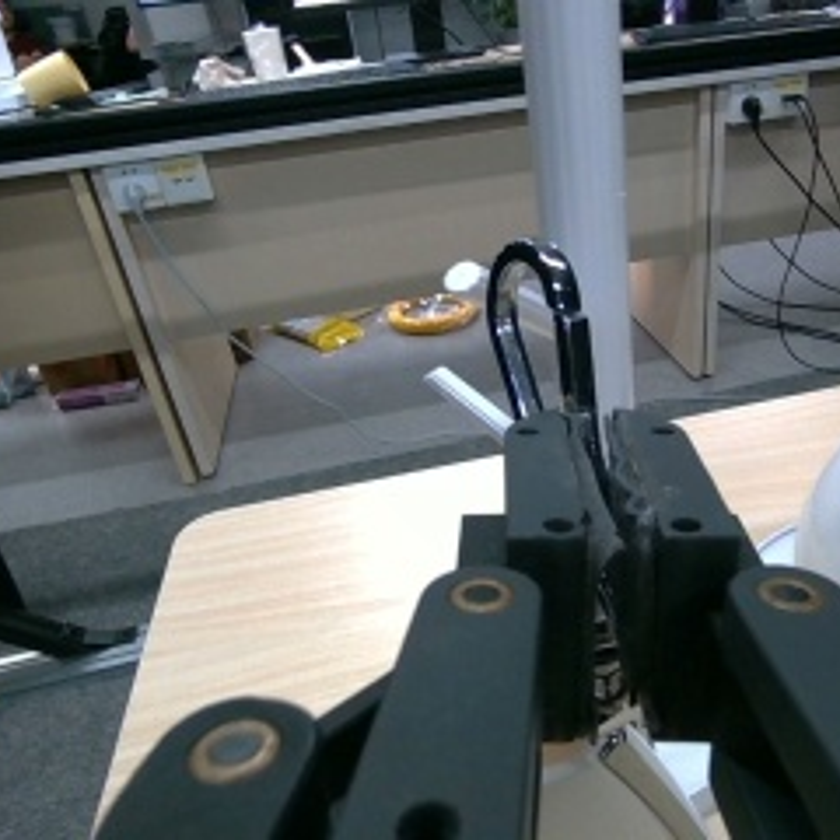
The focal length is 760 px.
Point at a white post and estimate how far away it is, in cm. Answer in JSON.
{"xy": [579, 173], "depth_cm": 16.0}
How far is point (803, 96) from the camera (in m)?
1.59
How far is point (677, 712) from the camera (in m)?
0.08
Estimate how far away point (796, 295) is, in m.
2.15
